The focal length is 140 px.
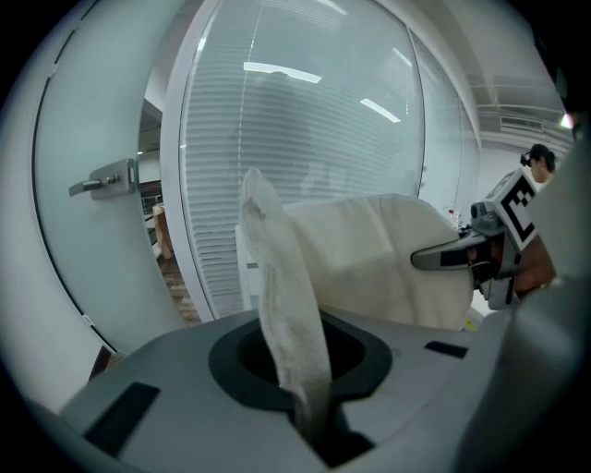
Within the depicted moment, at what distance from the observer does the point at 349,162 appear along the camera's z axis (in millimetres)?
460

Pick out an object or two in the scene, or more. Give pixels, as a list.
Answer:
- cream fabric (286, 314)

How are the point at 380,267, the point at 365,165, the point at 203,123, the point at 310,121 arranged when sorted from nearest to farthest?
the point at 380,267
the point at 203,123
the point at 310,121
the point at 365,165

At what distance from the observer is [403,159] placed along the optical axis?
21.26 inches

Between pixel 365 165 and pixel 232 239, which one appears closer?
pixel 232 239

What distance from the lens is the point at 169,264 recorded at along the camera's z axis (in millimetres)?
1162

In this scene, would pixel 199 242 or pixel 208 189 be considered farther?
pixel 199 242

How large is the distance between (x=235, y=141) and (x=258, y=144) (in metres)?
0.065

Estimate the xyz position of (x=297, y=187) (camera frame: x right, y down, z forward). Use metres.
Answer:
(0.008, -0.155, 0.435)

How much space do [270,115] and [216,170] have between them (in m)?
0.222

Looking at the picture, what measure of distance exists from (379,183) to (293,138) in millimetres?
416

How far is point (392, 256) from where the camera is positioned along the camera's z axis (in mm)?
167

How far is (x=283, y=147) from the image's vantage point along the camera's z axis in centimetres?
37.6

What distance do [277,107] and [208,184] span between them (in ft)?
0.987

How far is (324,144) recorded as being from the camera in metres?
0.409

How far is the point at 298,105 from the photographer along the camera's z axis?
337 mm

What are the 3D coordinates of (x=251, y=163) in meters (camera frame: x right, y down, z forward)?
(-0.124, -0.206, 0.363)

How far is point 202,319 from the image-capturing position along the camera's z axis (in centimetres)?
46.8
